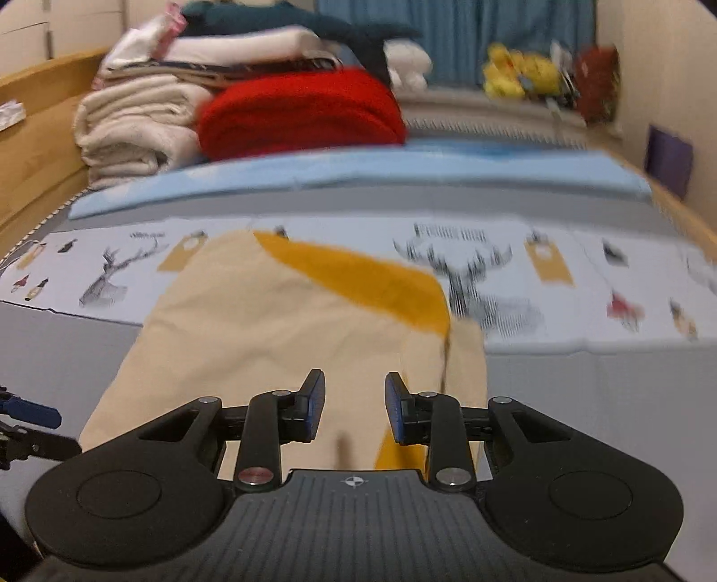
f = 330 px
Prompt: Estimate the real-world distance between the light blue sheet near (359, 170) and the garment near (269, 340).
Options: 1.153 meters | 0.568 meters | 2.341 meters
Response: 0.568 meters

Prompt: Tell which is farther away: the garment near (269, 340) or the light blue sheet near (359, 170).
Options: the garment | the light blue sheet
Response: the light blue sheet

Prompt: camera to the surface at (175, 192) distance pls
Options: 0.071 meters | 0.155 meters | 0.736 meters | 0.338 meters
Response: 0.736 meters

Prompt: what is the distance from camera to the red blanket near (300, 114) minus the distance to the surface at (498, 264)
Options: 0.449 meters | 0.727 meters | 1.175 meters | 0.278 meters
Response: 0.278 meters

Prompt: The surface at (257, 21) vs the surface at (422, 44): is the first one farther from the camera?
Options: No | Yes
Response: No

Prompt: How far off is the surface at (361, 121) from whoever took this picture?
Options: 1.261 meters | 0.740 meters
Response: 0.740 meters

